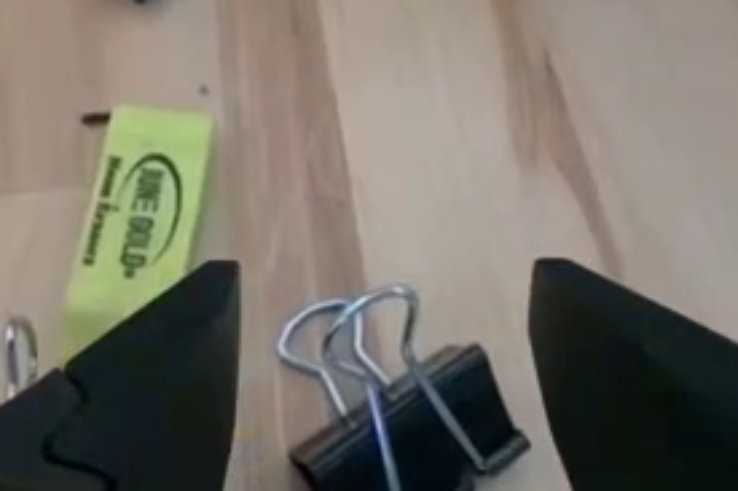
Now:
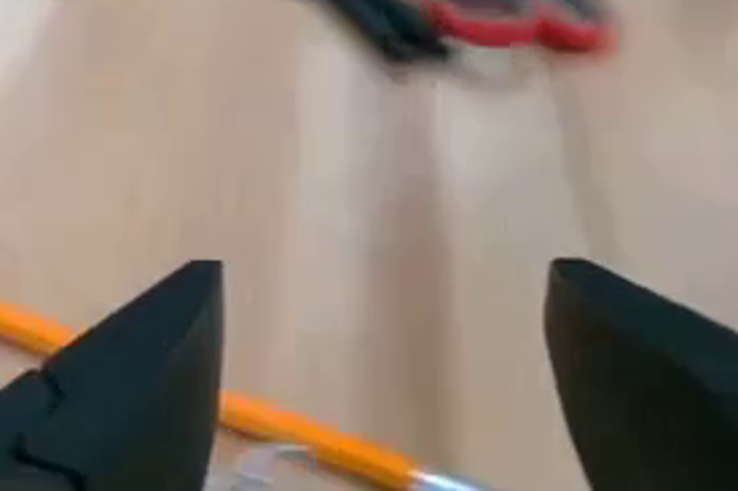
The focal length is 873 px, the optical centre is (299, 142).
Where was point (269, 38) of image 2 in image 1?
out of view
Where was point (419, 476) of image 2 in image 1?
out of view
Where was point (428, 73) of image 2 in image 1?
out of view
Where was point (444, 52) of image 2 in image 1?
out of view
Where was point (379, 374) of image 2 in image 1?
out of view
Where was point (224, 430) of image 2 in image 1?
out of view
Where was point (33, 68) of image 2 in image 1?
out of view
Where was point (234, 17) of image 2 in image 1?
out of view
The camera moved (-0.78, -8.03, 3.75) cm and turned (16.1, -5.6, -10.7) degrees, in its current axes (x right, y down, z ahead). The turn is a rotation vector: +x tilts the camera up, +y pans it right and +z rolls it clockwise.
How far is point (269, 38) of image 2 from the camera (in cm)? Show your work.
Same point in image 1: out of view, so can't triangulate
Estimated depth ≈ 30.5 cm
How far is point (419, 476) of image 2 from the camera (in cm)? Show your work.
Same point in image 1: out of view, so can't triangulate
Estimated depth ≈ 18.3 cm
